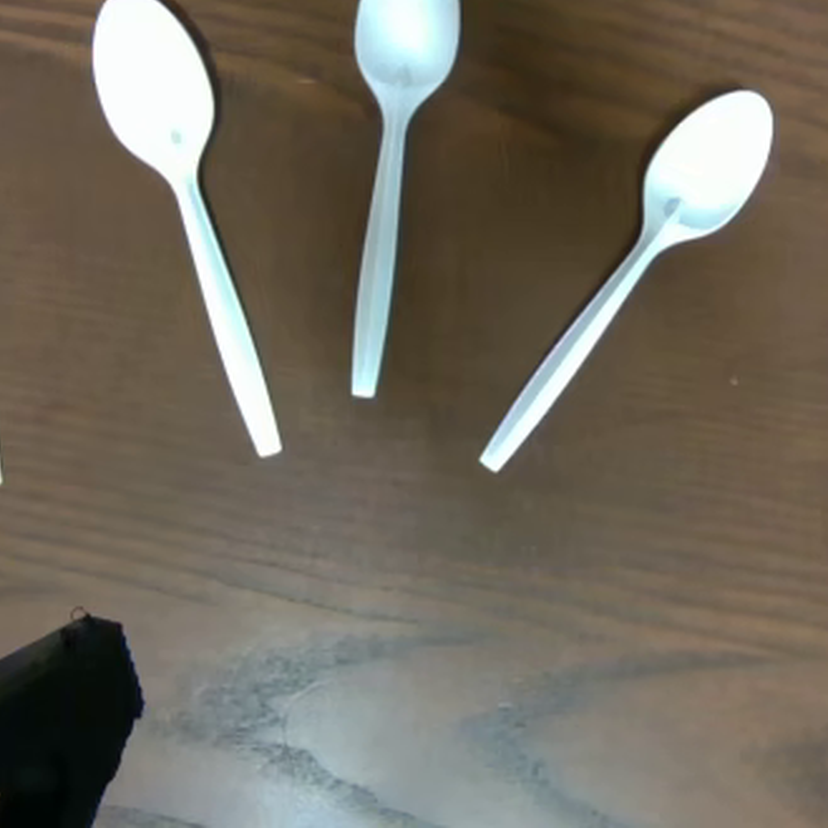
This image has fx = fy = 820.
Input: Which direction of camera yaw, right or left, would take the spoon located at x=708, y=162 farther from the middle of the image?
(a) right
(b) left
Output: (b) left
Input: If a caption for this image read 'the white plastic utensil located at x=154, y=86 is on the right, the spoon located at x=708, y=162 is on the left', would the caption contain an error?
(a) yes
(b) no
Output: (a) yes
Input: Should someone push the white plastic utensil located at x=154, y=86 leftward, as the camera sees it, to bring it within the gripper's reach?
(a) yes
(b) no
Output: (b) no
